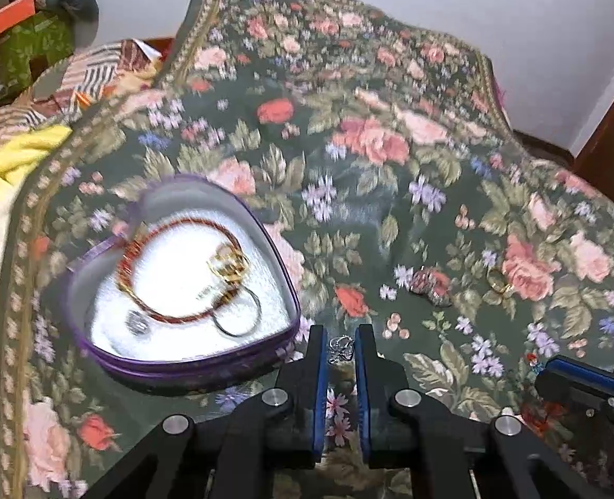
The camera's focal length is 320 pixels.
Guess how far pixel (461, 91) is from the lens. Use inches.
24.0 inches
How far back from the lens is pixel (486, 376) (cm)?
15.4 centimetres
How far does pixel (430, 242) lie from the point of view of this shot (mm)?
203 millimetres
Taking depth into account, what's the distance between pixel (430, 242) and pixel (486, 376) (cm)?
9.4 centimetres
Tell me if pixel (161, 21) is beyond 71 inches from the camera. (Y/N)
N
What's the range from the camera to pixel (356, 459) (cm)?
12.0 centimetres
